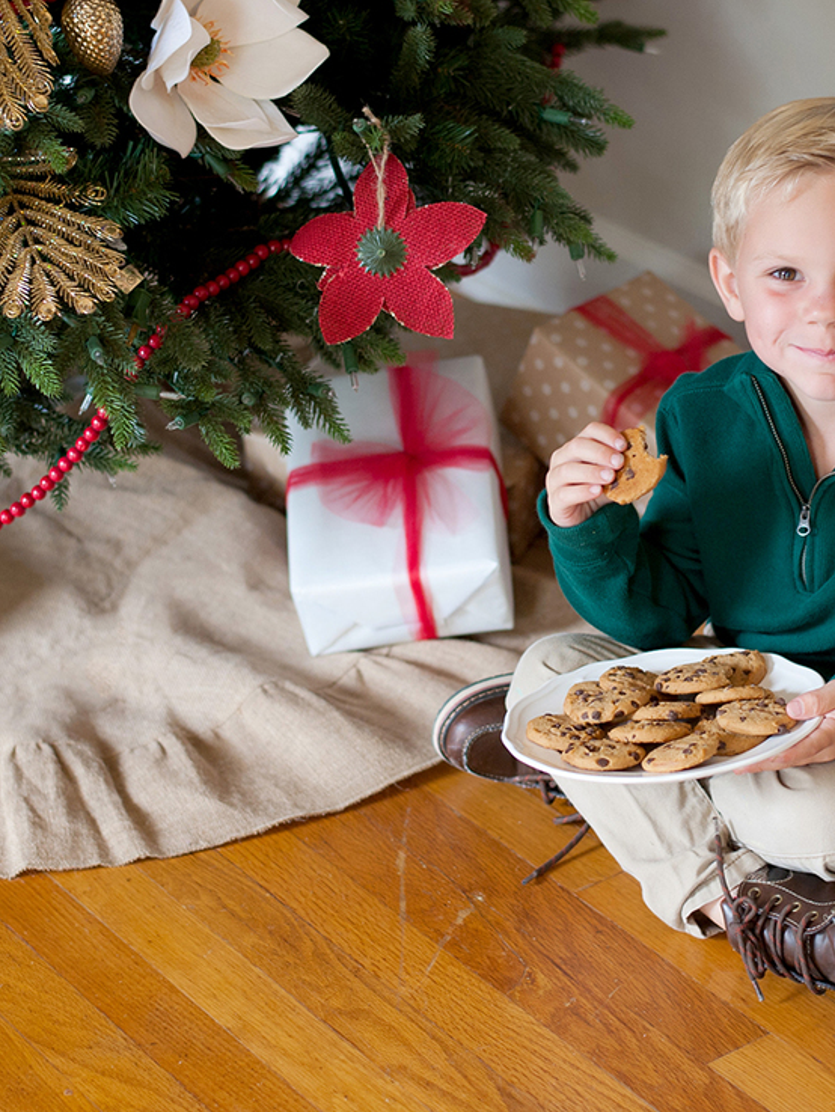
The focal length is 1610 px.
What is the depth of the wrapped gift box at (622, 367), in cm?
197.2
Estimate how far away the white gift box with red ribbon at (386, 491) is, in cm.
174.2
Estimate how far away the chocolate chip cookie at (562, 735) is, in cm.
125.8
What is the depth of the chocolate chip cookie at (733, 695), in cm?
124.9
